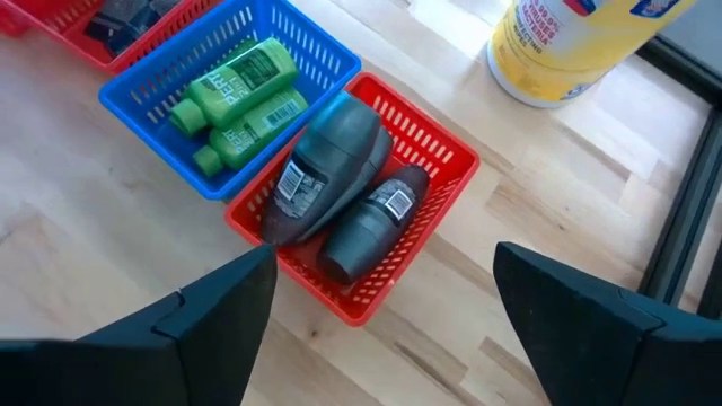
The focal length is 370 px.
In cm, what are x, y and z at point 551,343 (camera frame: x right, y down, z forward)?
(4.3, 3.2, 8.2)

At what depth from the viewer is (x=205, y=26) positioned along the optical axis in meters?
0.28

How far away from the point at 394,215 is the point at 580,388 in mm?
197

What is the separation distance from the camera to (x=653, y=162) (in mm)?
363

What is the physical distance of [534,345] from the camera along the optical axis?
3.48 inches

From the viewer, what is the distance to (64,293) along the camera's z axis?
0.26 m

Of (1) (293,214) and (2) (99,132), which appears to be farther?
(2) (99,132)

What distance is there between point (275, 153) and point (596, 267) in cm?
28.9

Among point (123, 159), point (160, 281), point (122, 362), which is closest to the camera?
point (122, 362)

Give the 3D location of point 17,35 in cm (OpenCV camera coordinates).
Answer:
(-28.9, -14.0, 30.9)

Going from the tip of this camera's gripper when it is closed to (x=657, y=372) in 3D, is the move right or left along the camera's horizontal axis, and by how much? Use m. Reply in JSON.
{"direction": "right", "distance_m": 0.036}

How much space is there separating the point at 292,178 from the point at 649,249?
32.8 centimetres

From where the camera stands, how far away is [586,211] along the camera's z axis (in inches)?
13.25

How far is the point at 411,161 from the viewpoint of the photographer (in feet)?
1.03

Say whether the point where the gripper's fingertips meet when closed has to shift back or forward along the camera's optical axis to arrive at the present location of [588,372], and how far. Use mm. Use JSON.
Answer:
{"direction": "back", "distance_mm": 38}

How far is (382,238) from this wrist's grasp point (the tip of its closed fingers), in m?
0.15

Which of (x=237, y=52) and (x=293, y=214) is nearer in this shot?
(x=293, y=214)

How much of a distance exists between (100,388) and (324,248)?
0.700 feet

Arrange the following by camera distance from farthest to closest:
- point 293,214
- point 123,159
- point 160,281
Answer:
1. point 123,159
2. point 160,281
3. point 293,214

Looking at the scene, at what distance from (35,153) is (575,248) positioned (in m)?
0.45

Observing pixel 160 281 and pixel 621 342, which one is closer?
pixel 621 342

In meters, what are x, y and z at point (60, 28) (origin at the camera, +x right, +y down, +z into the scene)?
(-0.249, -0.144, 0.304)

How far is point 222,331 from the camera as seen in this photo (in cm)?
7.3

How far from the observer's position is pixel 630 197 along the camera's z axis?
0.35 metres

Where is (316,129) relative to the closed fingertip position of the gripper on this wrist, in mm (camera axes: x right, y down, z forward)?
(-37, -64, 122)

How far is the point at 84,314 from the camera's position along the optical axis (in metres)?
0.26

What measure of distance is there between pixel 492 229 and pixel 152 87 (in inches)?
11.56
